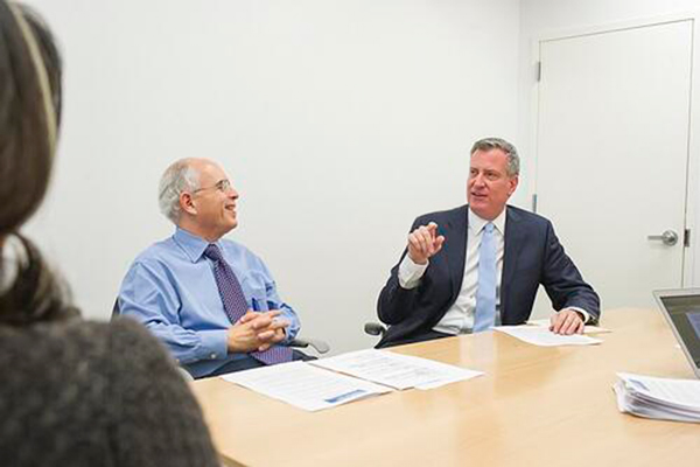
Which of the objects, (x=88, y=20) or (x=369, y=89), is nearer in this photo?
(x=88, y=20)

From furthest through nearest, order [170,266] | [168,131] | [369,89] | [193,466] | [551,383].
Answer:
1. [369,89]
2. [168,131]
3. [170,266]
4. [551,383]
5. [193,466]

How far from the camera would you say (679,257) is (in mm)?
3908

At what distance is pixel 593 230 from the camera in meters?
4.23

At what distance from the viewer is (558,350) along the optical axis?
2.08 meters

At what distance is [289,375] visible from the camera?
173cm

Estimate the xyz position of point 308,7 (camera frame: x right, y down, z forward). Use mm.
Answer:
(-199, -1086, 3293)

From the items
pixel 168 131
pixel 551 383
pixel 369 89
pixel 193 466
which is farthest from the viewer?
pixel 369 89

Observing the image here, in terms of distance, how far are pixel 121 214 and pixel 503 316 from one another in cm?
158

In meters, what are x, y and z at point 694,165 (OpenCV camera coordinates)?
(1.93, -0.38, 3.83)

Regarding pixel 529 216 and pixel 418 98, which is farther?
pixel 418 98

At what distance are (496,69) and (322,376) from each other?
3.17 meters

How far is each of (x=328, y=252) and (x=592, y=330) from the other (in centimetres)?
145

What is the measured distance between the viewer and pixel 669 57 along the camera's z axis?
12.8 feet

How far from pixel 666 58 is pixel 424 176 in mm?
1541

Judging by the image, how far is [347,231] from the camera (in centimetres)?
356

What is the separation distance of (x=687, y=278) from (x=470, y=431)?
3.06m

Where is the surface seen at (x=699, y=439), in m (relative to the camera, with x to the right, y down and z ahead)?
(0.68, 0.40, 1.32)

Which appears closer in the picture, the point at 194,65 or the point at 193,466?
the point at 193,466

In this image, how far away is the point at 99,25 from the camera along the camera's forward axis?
259cm

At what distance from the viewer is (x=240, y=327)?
224cm

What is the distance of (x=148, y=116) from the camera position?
275 cm

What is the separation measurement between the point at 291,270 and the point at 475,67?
185 cm
